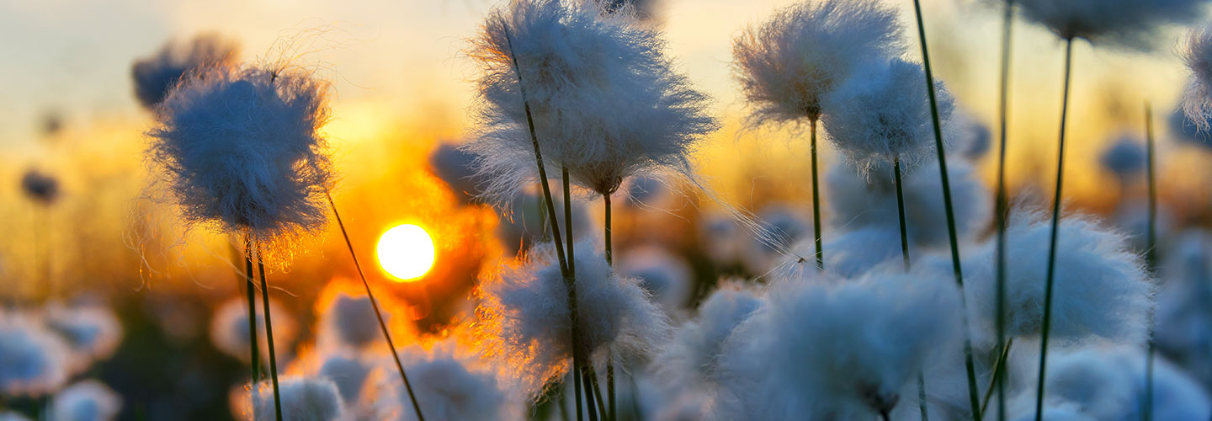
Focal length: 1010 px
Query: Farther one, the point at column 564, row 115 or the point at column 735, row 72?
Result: The point at column 735, row 72.
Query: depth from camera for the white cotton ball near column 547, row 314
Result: 200 millimetres.
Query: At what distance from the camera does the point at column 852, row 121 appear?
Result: 201 millimetres.
